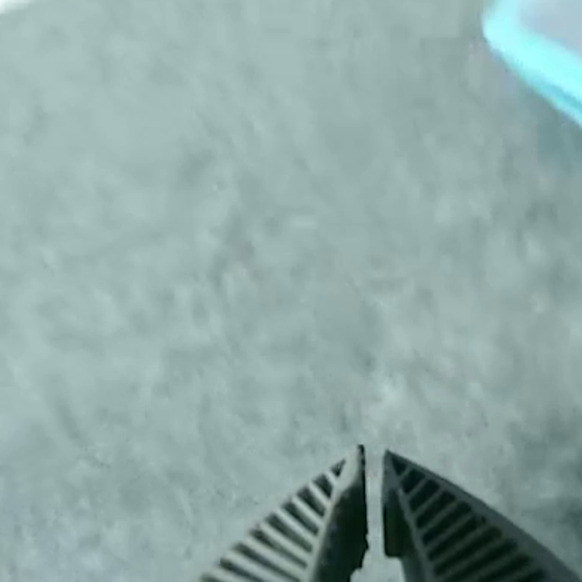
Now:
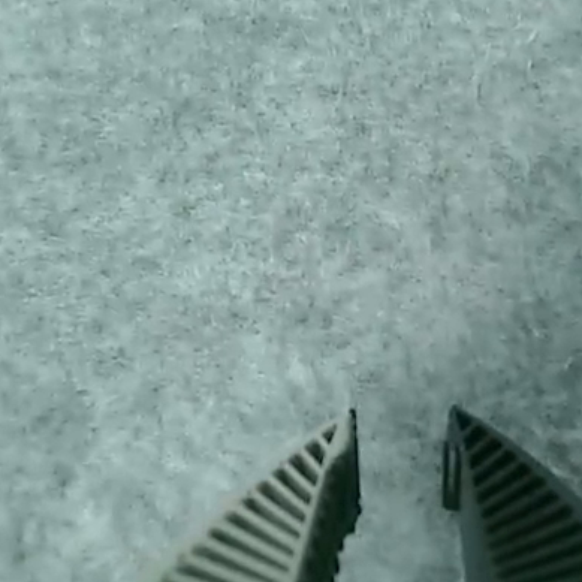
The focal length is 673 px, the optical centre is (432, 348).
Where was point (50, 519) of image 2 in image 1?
[366, 396]
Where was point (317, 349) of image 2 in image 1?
[548, 238]
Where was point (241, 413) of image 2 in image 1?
[495, 296]
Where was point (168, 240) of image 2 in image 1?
[420, 196]
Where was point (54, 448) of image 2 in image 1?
[362, 348]
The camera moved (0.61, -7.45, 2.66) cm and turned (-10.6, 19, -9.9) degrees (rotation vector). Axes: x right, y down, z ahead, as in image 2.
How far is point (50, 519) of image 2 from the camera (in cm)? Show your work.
Match in image 1: (366, 396)
Lens distortion: small
Corrected for the turn = (366, 396) rotated by (10.6, -19, 9.9) degrees = (126, 235)
Disparity in y = 235 − 519 = -284 px
Pixels from centre = 235 − 348 = -113 px
Depth = (focal length × move down − pixels from centre × move ahead) / disparity = (673 × (-7.45) − (-113) × 2.66) / (-284) = (-5013.85 − (-300.58)) / (-284) = -4713.27 / (-284) = 16.6 cm
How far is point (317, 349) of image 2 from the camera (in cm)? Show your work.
Match in image 1: (548, 238)
Lens distortion: small
Corrected for the turn = (548, 238) rotated by (10.6, -19, 9.9) degrees = (353, 109)
Disparity in y = 109 − 349 = -240 px
Pixels from centre = 109 − 348 = -239 px
Depth = (focal length × move down − pixels from centre × move ahead) / disparity = (673 × (-7.45) − (-239) × 2.66) / (-240) = (-5013.85 − (-635.74)) / (-240) = -4378.11 / (-240) = 18.2 cm
